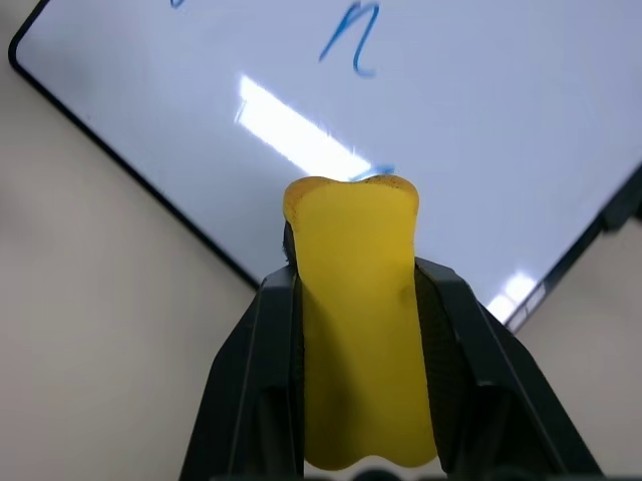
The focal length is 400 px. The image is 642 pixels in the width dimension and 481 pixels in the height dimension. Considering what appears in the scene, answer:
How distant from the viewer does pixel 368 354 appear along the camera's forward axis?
0.088 m

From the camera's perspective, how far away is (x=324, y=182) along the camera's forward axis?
9.4 centimetres

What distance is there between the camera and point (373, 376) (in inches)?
3.43

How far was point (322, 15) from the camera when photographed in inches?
6.97

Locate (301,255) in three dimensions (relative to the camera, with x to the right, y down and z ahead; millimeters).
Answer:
(-3, 3, 88)

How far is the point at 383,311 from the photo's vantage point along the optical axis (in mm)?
89

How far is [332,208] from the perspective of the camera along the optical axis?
0.298 ft

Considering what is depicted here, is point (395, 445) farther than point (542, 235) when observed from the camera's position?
No

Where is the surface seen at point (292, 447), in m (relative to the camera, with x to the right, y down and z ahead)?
(-0.004, 0.035, 0.066)

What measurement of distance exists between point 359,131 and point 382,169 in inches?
0.78

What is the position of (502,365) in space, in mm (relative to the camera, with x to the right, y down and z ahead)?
(30, 20, 63)

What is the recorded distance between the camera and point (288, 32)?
178 mm

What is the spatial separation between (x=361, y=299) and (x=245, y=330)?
0.095 feet

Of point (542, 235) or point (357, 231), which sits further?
point (542, 235)

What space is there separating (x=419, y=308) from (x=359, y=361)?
1.8 cm

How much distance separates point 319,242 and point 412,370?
0.116ft

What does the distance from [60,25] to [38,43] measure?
0.015 metres

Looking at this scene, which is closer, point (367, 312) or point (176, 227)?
point (367, 312)

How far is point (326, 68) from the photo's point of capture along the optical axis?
0.575ft

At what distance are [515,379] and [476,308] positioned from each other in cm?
1.5

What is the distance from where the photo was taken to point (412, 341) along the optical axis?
89mm
